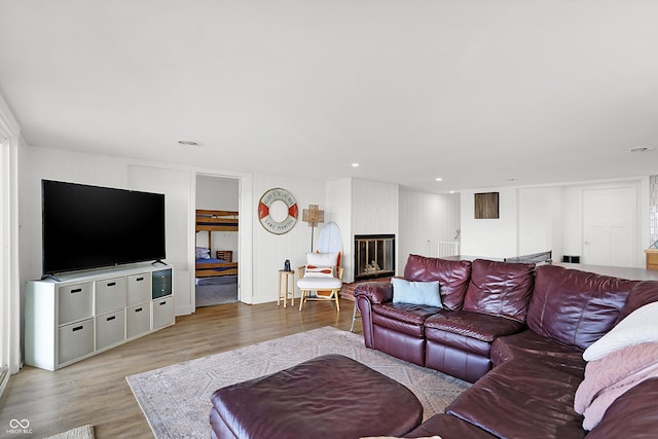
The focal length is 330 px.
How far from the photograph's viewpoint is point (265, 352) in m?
3.51

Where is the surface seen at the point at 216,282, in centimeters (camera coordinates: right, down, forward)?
(-262, 146, 779)

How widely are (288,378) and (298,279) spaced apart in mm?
3968

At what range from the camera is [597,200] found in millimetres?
7496

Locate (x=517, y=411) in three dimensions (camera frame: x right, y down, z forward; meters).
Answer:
(0.87, 0.89, 1.54)

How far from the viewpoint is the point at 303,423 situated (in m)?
1.50

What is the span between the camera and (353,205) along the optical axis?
20.5 feet

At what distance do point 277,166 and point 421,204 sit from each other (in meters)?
4.91

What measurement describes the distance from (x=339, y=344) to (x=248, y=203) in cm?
301

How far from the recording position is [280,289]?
5.64 m

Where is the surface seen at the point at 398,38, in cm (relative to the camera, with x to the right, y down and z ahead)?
(33, -86, 159)

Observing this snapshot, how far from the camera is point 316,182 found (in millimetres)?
6586

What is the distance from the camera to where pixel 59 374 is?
2.97 metres

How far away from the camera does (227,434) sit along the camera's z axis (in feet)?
5.30

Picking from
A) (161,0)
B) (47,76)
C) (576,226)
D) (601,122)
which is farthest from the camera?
(576,226)

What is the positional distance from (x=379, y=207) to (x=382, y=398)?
17.3ft

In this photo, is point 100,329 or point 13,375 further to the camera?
point 100,329

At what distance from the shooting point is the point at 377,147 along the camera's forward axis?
3.82m

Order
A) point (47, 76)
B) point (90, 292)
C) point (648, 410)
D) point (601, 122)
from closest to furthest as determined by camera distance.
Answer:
point (648, 410)
point (47, 76)
point (601, 122)
point (90, 292)

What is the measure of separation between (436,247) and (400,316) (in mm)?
6219

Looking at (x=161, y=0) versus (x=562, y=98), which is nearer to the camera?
(x=161, y=0)

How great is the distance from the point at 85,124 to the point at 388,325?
3378 mm

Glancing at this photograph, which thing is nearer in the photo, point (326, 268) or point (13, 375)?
point (13, 375)
